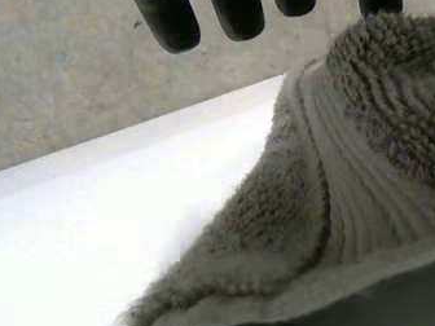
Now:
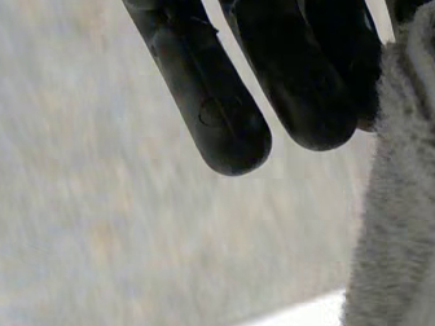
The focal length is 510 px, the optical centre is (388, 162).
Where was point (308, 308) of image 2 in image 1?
[265, 82]
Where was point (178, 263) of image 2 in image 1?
[106, 27]
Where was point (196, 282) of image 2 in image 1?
[131, 51]
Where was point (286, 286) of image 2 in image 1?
[239, 60]
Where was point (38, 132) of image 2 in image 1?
out of view
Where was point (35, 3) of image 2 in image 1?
out of view
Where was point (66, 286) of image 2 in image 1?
out of view
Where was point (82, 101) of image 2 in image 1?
out of view
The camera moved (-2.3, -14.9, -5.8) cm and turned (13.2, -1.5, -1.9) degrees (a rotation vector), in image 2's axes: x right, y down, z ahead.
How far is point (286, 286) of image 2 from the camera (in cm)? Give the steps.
Match in image 1: (239, 60)
Lens distortion: small
Corrected for the turn = (239, 60) rotated by (-13.2, 1.5, 1.9) degrees = (258, 175)
Disparity in y = 175 - 286 = -111 px
Pixels from centre = 175 - 162 = 13 px
Depth = (focal length * move down - pixels from centre * move ahead) / disparity = (510 * (-14.9) - 13 * (-5.8)) / (-111) = (-7599 - (-75.4)) / (-111) = -7523.6 / (-111) = 67.8 cm
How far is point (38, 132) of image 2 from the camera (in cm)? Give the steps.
Match in image 1: out of view, so can't triangulate
Depth by eye: about 55.3 cm
